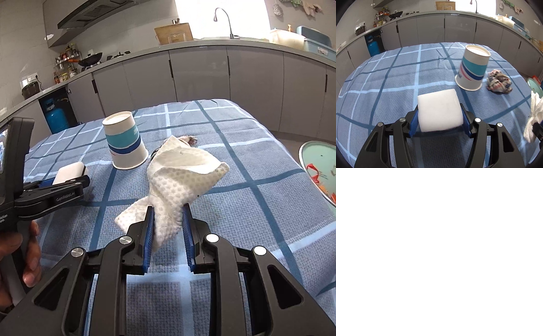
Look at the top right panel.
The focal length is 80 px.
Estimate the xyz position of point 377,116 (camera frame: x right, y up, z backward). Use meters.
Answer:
(-0.131, -0.067, -0.119)

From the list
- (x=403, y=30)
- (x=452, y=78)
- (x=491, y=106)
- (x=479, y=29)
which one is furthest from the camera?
(x=403, y=30)

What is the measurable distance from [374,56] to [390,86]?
0.366 m

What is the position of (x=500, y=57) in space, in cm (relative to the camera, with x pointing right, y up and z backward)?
(31.3, 14.1, -30.7)

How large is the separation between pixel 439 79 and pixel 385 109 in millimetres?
141

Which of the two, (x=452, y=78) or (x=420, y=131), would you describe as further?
(x=452, y=78)

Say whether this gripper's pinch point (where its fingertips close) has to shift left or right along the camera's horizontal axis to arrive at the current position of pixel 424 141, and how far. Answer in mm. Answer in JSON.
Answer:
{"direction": "left", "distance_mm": 23}

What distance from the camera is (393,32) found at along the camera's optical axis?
1010 millimetres

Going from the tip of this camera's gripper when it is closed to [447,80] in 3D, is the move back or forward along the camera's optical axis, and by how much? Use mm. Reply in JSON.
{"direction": "forward", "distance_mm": 58}

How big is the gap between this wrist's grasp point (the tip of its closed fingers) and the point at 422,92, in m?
0.055

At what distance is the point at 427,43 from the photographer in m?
1.119

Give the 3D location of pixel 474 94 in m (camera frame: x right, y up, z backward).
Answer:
(0.076, -0.021, -0.164)

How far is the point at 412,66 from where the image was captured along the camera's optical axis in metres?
0.235

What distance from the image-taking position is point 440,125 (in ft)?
0.280

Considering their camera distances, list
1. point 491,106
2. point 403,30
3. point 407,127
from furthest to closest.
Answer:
1. point 403,30
2. point 491,106
3. point 407,127

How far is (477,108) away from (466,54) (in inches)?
4.13

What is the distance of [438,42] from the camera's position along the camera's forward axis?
1.077 meters

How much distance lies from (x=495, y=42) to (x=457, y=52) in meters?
1.036

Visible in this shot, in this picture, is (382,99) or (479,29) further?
(479,29)

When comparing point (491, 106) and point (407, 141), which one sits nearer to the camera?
point (407, 141)

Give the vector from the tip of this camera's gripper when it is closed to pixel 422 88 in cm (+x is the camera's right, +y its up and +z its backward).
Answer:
(-3.8, 2.6, -4.2)

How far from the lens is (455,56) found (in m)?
0.269

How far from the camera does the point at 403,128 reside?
0.215 feet

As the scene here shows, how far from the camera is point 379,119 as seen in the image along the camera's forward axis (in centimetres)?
11.6

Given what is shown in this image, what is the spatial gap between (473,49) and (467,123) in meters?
0.124

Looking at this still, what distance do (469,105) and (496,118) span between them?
0.217ft

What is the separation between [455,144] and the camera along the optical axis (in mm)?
95
